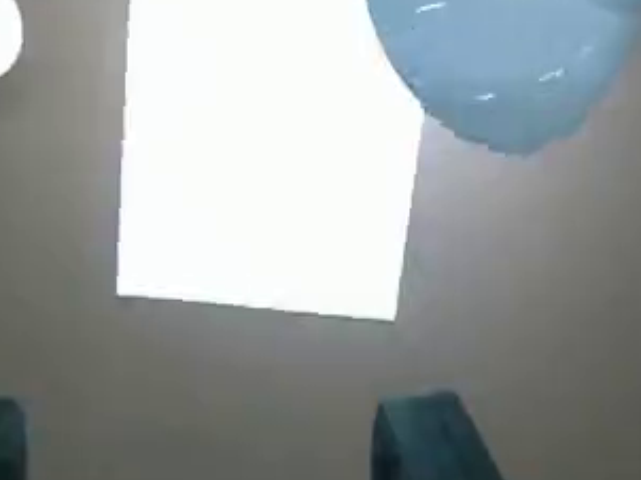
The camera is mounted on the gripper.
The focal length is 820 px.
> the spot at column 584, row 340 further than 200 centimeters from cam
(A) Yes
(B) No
(B)
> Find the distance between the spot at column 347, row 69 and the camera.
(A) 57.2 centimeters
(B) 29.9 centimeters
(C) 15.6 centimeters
(A)
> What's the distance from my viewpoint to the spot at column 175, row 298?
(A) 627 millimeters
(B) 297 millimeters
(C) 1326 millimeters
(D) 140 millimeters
(A)
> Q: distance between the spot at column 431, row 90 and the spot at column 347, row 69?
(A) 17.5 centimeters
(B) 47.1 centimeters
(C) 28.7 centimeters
(C)
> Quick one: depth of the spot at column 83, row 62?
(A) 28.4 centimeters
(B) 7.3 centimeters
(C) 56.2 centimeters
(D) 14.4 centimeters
(C)
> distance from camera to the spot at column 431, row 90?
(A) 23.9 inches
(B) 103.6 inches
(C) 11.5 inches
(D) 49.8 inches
(C)
